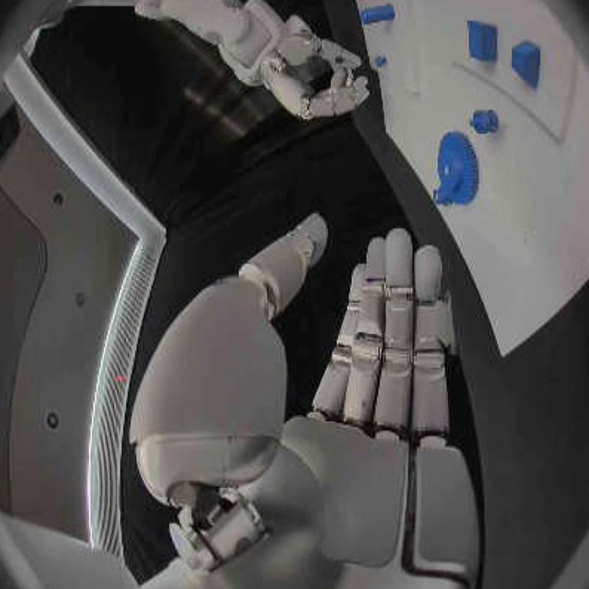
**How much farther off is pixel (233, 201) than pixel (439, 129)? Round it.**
Roughly 4 feet.

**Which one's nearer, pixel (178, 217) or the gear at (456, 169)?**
The gear at (456, 169).

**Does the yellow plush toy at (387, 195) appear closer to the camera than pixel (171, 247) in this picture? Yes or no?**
Not visible.

